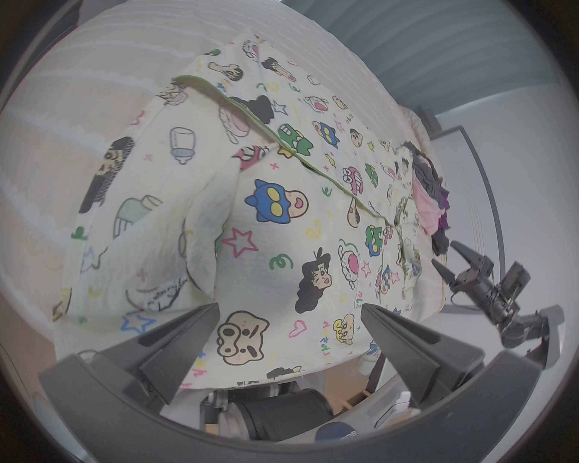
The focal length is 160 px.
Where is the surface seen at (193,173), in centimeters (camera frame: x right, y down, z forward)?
(-7.4, -4.6, 10.7)

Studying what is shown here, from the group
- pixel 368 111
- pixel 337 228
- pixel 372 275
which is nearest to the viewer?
pixel 337 228

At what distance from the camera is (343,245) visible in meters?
0.186

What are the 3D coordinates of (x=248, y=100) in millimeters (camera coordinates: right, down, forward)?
(-42, -135, 131)

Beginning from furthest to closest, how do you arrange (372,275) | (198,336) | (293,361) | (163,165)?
(372,275)
(293,361)
(163,165)
(198,336)

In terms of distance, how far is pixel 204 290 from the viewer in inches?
3.94

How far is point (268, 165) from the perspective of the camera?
0.143 m

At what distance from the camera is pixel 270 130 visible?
14.1 cm

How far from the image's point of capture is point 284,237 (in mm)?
141

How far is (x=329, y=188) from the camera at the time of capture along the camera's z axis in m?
0.182

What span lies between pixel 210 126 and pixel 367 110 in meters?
0.468

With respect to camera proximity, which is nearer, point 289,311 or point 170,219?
point 170,219

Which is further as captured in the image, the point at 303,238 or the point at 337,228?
the point at 337,228

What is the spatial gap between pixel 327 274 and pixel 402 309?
0.865 feet

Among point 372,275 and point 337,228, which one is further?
point 372,275

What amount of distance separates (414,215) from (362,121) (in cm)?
27.8

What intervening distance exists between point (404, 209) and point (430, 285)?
438mm

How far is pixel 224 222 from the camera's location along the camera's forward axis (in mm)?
117

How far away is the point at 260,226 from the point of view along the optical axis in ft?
0.431

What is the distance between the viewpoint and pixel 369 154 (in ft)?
0.939

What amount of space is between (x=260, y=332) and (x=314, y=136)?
0.231 metres

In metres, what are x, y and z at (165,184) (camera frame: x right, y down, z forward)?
(-0.091, -0.034, 0.095)

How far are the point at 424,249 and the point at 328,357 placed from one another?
0.553 metres
